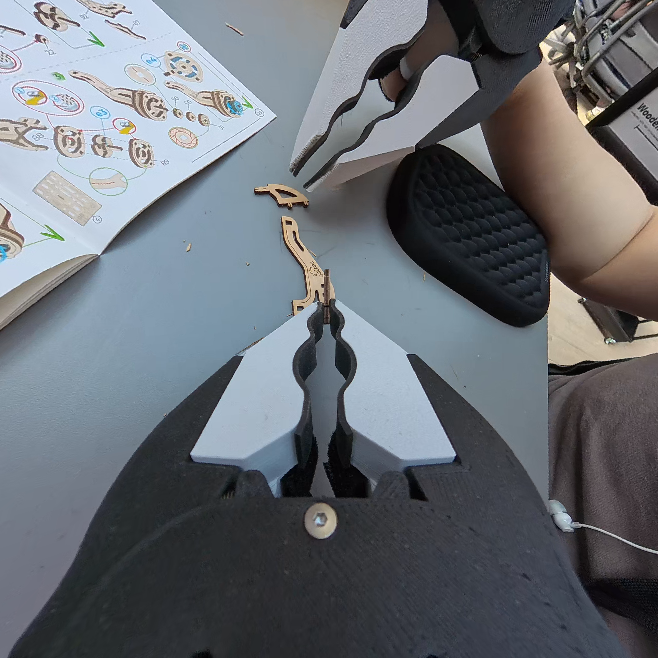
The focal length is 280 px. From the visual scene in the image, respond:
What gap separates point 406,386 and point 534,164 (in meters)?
0.283

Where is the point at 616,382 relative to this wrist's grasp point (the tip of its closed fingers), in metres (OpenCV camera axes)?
(0.239, 0.059, 0.077)

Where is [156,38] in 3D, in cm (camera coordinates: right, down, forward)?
(-10.6, -18.0, 17.1)

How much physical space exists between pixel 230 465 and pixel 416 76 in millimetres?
191

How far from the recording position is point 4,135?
122 mm

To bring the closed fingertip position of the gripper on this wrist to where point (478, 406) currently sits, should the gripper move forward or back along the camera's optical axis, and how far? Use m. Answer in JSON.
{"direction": "forward", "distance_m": 0.057}

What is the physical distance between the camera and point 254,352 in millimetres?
98

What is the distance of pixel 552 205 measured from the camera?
0.830 feet

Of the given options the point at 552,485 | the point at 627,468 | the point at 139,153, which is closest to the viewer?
the point at 139,153

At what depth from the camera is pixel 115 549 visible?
0.165ft

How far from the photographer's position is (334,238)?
0.192 m

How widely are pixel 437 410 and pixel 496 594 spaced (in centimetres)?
3.9

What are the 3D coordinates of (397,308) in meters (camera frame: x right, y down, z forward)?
(0.049, -0.015, 0.200)

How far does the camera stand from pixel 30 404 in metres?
0.110

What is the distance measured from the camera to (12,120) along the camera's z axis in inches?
4.87

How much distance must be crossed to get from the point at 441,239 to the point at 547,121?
0.477 ft

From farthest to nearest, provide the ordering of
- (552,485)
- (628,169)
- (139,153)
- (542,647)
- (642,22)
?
(642,22) > (628,169) > (552,485) > (139,153) > (542,647)

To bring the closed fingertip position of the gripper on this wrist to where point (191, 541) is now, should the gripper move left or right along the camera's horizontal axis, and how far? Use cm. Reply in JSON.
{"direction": "left", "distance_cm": 2.3}

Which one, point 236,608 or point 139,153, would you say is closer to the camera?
point 236,608

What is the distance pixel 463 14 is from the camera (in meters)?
0.135

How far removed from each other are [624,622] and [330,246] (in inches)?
11.97

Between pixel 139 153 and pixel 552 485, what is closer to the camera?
pixel 139 153

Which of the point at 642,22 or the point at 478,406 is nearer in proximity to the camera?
the point at 478,406

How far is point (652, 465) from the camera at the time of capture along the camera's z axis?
0.186 metres

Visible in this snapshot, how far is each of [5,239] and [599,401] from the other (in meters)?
0.383

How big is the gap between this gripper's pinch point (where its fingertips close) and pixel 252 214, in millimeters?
75

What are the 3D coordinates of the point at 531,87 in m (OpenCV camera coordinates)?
(0.163, -0.194, 0.222)
